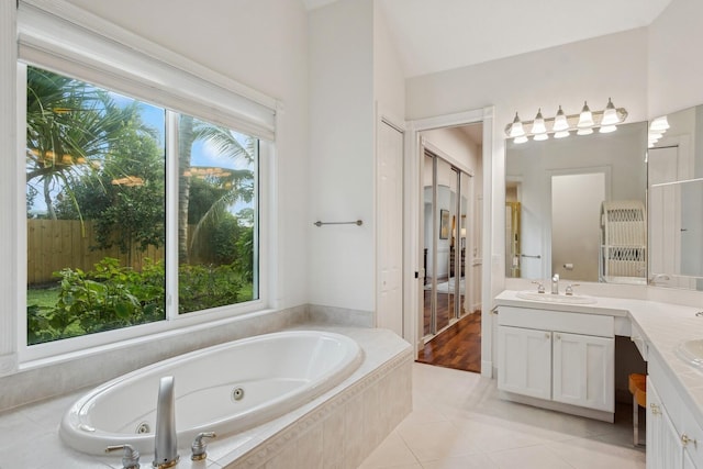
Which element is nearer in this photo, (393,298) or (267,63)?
(267,63)

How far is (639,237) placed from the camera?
2.72m

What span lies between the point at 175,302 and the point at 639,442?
292cm

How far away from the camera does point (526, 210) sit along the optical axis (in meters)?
3.16

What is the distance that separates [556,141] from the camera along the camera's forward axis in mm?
3031

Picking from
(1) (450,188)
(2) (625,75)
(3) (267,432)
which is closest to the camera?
(3) (267,432)

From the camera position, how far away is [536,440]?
2.27 meters

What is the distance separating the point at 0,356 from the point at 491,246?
3166mm

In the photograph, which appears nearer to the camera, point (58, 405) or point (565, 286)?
point (58, 405)

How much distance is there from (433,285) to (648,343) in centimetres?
274

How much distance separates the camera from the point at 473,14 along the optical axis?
2.98 meters

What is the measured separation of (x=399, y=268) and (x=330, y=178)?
3.46ft

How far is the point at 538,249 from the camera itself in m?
3.11

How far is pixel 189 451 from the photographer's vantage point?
124 centimetres

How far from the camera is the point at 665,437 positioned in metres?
1.36

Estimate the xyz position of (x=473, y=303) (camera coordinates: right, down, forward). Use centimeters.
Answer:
(193, 109, 587)

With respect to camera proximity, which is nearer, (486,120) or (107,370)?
(107,370)

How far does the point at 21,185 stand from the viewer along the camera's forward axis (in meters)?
1.58

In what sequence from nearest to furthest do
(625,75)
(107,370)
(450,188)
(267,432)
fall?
(267,432) → (107,370) → (625,75) → (450,188)

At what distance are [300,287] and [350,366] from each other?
1247 millimetres

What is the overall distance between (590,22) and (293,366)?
10.8ft

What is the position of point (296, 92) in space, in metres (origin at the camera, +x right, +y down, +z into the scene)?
(-0.46, -1.18, 3.10)

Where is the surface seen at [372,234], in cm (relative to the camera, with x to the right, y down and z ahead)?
(17, 0, 298)
